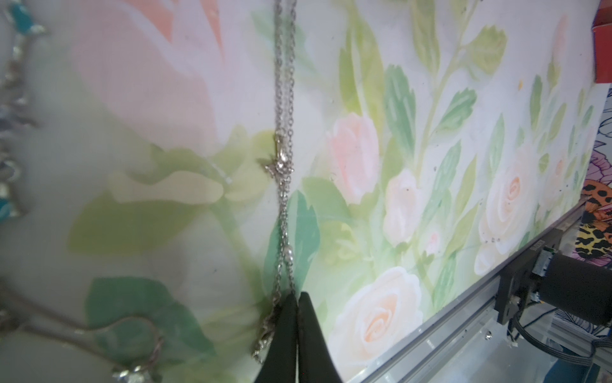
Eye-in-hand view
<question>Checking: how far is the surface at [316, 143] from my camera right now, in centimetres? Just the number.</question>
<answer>8.8</answer>
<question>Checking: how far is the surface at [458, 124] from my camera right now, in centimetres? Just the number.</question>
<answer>14.1</answer>
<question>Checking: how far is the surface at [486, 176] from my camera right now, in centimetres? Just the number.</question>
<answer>17.7</answer>
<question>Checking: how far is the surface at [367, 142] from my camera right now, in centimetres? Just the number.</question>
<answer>10.3</answer>
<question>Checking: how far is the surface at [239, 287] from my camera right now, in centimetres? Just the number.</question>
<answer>8.2</answer>
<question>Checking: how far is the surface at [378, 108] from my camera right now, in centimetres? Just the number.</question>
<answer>10.2</answer>
